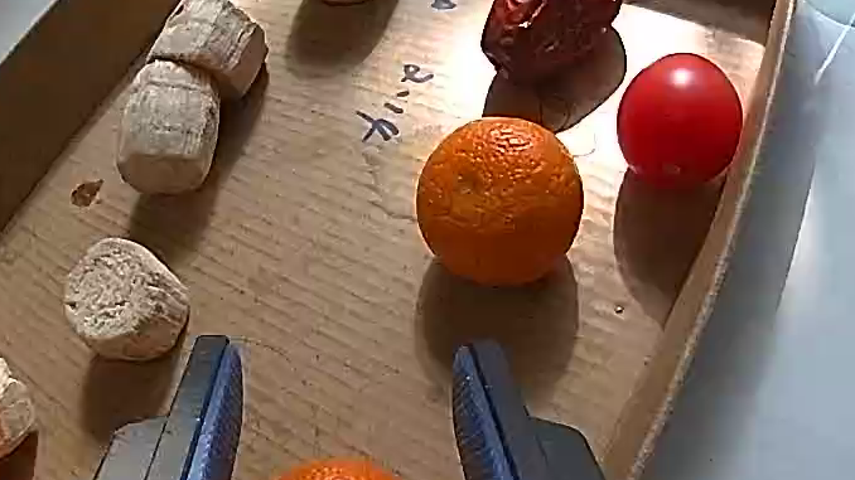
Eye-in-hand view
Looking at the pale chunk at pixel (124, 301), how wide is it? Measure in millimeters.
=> 32 mm
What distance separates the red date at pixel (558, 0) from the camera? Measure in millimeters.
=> 187 mm
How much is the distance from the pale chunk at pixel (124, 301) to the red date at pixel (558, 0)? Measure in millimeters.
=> 130 mm
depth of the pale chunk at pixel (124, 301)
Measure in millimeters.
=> 178 mm
